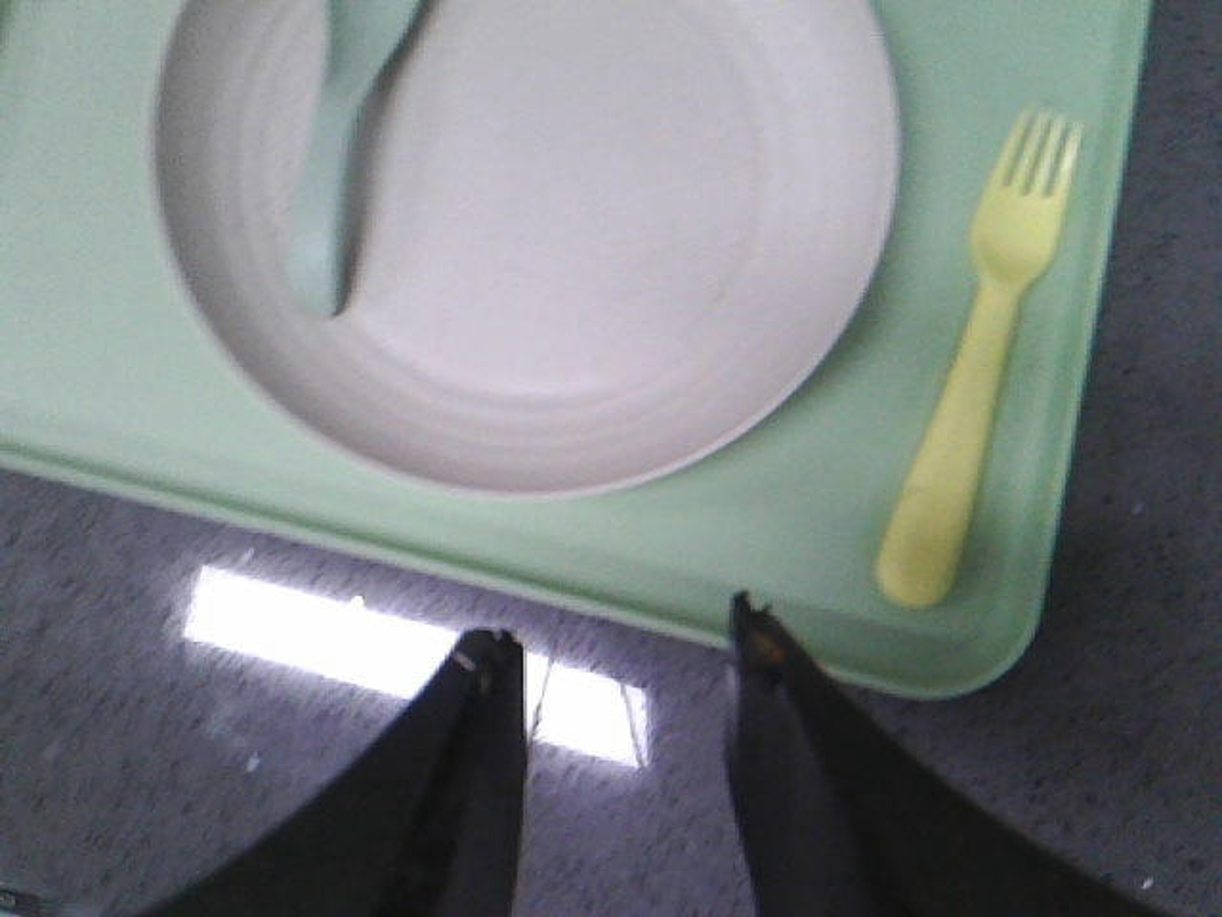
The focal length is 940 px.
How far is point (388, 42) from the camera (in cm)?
31.4
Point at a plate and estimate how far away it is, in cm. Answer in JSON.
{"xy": [625, 199], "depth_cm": 30.9}
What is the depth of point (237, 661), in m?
0.30
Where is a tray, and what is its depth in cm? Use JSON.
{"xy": [125, 402], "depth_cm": 31.5}
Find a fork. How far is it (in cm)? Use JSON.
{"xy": [1020, 214], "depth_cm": 29.8}
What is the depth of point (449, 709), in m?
0.09
